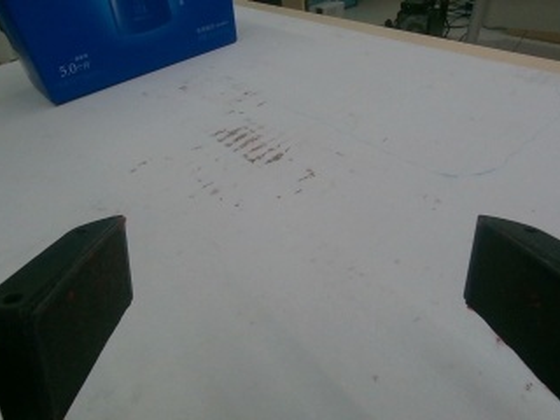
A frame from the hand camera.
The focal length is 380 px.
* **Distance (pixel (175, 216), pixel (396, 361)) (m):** 0.173
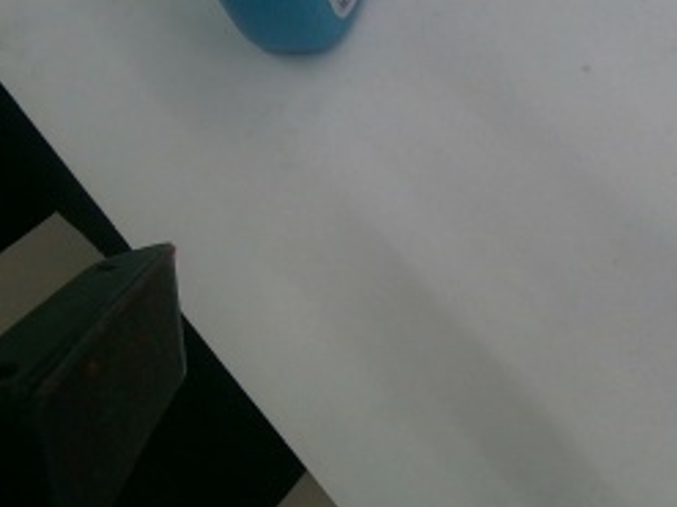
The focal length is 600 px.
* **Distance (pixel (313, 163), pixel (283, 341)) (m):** 0.069
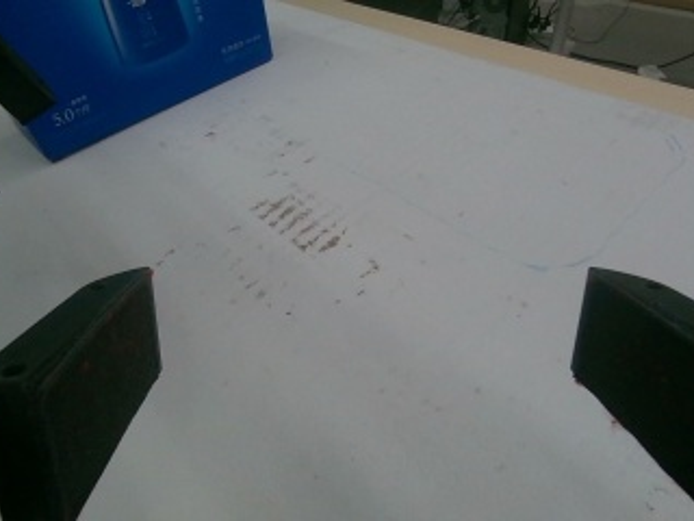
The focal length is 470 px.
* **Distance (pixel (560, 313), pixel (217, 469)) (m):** 0.201
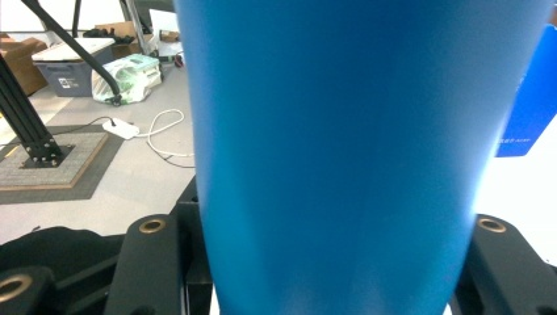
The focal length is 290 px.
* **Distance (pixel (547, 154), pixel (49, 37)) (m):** 4.773
